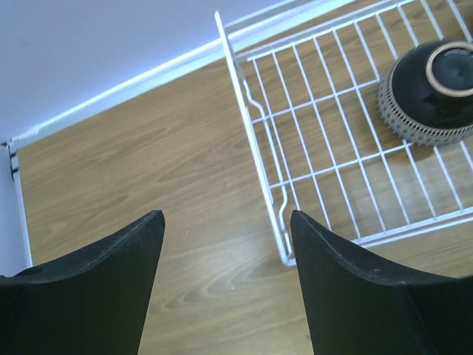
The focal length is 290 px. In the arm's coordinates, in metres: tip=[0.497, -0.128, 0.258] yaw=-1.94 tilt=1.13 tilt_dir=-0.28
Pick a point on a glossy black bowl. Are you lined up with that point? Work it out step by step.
Glossy black bowl: at (426, 92)
Spot straight below the gripper: (269, 239)
Gap right in the image ≈ 0.164 m
Gap up in the image ≈ 0.131 m
Image right, in the arm's axes = (cos(yaw), sin(yaw)) = (cos(-1.94), sin(-1.94)) = (-0.361, -0.933)
Image up, in the arm's axes = (-sin(yaw), cos(yaw)) = (0.933, -0.361)
Move = gap right × image right + gap up × image up = 0.164 × (-0.361, -0.933) + 0.131 × (0.933, -0.361) = (0.063, -0.200) m
New position = tip + move = (0.497, -0.128) + (0.063, -0.200) = (0.560, -0.328) m
Length of the move = √(0.063² + (-0.200)²) = 0.210 m
Lined up (within 0.02 m)? 0.210 ≥ 0.02, so no
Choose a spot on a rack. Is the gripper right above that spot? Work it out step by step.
Rack: at (329, 162)
Spot straight below the gripper: (269, 239)
Gap right in the image ≈ 0.082 m
Gap up in the image ≈ 0.097 m
Image right, in the arm's axes = (cos(yaw), sin(yaw)) = (cos(-1.94), sin(-1.94)) = (-0.361, -0.933)
Image up, in the arm's axes = (-sin(yaw), cos(yaw)) = (0.933, -0.361)
Move = gap right × image right + gap up × image up = 0.082 × (-0.361, -0.933) + 0.097 × (0.933, -0.361) = (0.061, -0.112) m
New position = tip + move = (0.497, -0.128) + (0.061, -0.112) = (0.558, -0.240) m
Length of the move = √(0.061² + (-0.112)²) = 0.128 m
Lined up (within 0.02 m)? 0.128 ≥ 0.02, so no
